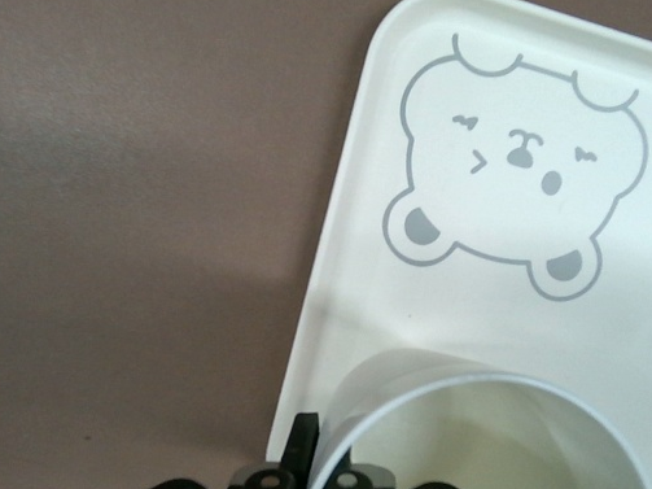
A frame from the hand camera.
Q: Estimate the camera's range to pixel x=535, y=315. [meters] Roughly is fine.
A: 0.21 m.
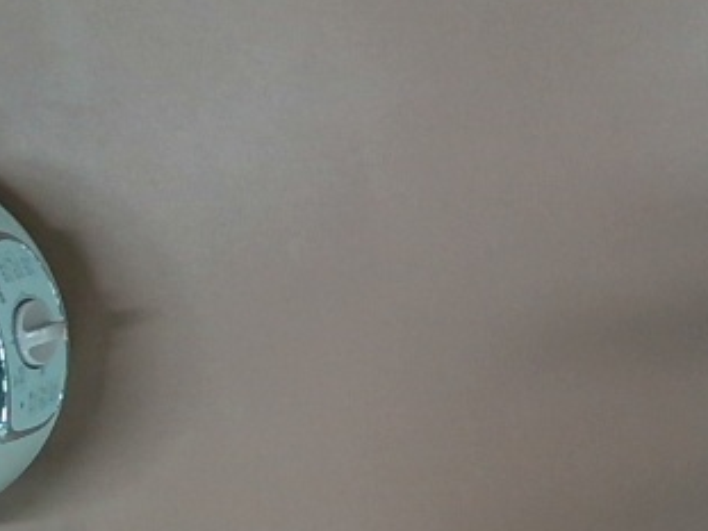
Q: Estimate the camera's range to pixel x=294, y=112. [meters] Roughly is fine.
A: 0.60 m.
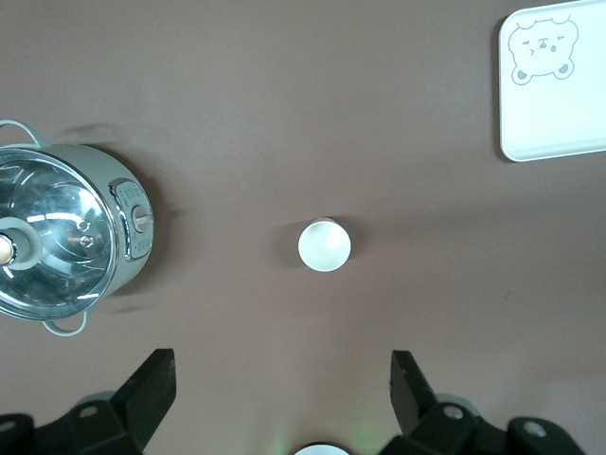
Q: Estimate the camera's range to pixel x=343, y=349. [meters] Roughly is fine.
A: 0.67 m.
